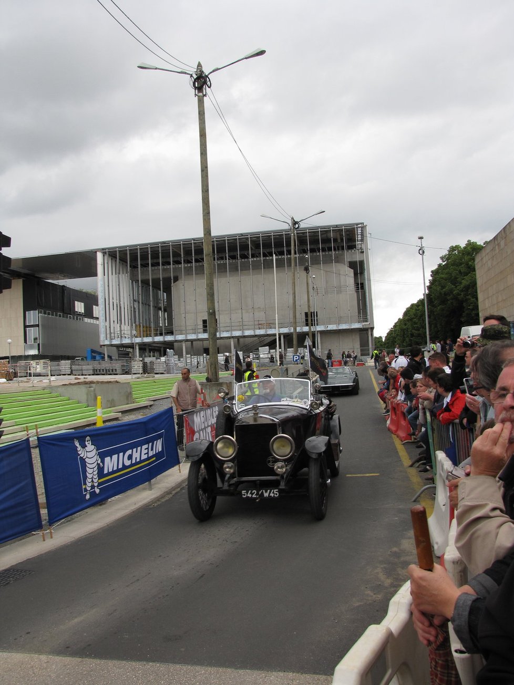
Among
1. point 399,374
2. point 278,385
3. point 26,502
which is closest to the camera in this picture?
point 26,502

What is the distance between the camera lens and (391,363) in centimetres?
1756

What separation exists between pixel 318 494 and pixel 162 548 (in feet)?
6.32

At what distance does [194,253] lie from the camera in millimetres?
66312

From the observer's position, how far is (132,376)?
37.9 metres

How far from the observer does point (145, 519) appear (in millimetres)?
6910

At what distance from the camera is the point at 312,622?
3.68 meters

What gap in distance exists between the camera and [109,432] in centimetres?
736

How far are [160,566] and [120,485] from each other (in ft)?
9.13

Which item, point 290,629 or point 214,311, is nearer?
point 290,629

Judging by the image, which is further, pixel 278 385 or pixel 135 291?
pixel 135 291

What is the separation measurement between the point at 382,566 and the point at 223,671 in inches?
80.0

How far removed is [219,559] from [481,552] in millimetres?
3751

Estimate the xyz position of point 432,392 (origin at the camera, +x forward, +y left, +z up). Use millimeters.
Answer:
(7953, -2777, -793)

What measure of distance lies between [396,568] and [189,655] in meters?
2.11

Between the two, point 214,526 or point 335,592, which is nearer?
point 335,592

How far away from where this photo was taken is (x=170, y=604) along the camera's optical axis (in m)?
4.18

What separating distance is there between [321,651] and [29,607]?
2.66 m

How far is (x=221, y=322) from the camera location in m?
68.2

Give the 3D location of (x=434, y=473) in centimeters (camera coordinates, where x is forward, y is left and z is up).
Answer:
(728, -257, -190)

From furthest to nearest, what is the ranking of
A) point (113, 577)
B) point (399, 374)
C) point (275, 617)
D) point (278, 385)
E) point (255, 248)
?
point (255, 248), point (399, 374), point (278, 385), point (113, 577), point (275, 617)

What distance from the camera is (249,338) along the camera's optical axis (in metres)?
67.9

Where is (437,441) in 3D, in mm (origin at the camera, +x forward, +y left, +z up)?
(7434, -2665, -1463)
